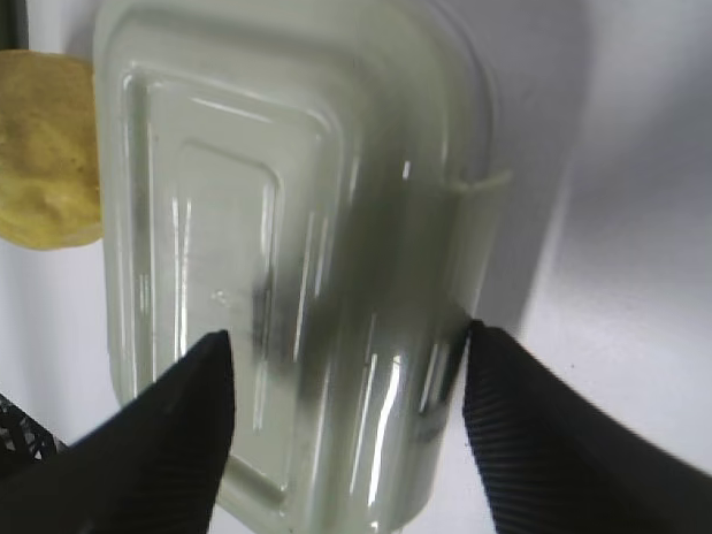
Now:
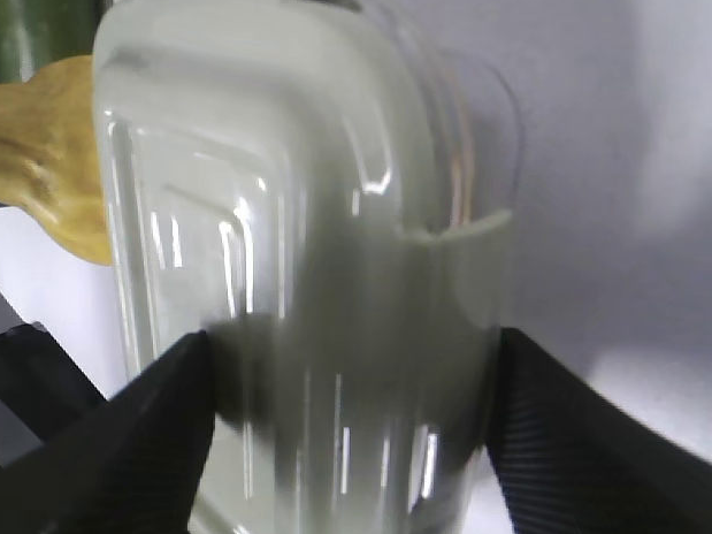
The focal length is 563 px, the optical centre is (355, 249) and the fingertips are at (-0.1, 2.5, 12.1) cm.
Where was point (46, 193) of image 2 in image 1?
out of view
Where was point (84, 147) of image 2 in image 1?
[25, 132]
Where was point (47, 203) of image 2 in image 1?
out of view
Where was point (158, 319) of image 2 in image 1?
[160, 270]
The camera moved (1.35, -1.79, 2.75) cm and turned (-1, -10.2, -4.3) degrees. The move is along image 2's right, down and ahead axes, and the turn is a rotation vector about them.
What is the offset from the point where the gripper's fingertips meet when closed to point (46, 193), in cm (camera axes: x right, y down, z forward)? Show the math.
In image 1: out of view, so can't triangulate
Depth by eye ≈ 18.5 cm
Right of the camera ≈ -10.0 cm
Down from the camera ≈ -1.8 cm
From the fingertips = (right, down, depth) - fingertips = (-10.0, -1.8, 18.5) - (-0.1, 2.5, 12.1) = (-9.9, -4.3, 6.4) cm
Is that point where the fingertips would close? no
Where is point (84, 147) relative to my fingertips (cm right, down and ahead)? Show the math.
In image 1: (25, 132)
Lens distortion: small
Corrected for the turn = (25, 132) rotated by (1, 10.2, 4.3) degrees = (156, 112)
Disparity in x = 156 - 84 = 72 px
Pixels from centre = 156 - 355 = -199 px
Depth = (focal length * move right - pixels from centre * move ahead) / disparity = (563 * 1.35 - (-199) * 2.75) / 72 = (760.05 - (-547.25)) / 72 = 1307.3 / 72 = 18.2 cm
Right of the camera = (x - centre x) * depth / focal length = (84 - 355) * 18.2 / 563 = -8.8 cm
Down from the camera = (y - centre y) * depth / focal length = (147 - 249) * 18.2 / 563 = -3.3 cm
From the fingertips = (right, down, depth) - fingertips = (-8.8, -3.3, 18.2) - (-0.1, 2.5, 12.1) = (-8.7, -5.8, 6.1) cm
Is that point where the fingertips would close? no
